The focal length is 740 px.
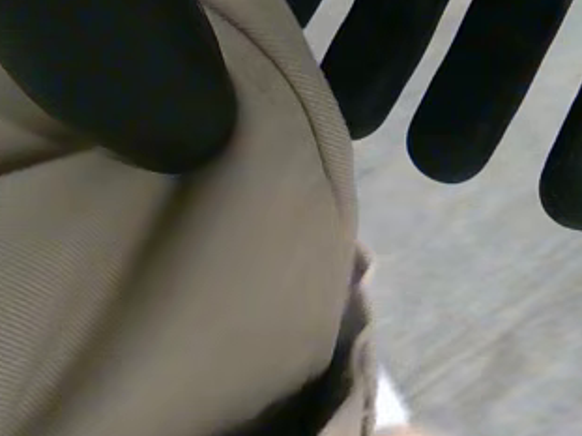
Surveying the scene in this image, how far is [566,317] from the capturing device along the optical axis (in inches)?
24.60

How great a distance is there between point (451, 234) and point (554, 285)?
0.109m

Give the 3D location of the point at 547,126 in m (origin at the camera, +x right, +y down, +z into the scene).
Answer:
(0.239, -0.086, 0.668)

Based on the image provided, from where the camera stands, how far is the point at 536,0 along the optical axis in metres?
0.123

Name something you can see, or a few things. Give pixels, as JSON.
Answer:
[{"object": "cloth", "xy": [8, 360]}]

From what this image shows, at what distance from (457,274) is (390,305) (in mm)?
74

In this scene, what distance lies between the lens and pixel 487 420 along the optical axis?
642mm

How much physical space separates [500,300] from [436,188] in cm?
12.8

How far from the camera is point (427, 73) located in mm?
751

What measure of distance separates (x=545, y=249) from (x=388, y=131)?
0.674 feet

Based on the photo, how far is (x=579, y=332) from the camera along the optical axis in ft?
2.022

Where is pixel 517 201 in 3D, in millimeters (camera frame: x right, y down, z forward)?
(211, -16, 670)

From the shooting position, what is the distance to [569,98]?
66.4 cm

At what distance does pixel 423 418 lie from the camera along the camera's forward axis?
2.207 ft

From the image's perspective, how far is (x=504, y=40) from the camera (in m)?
0.125
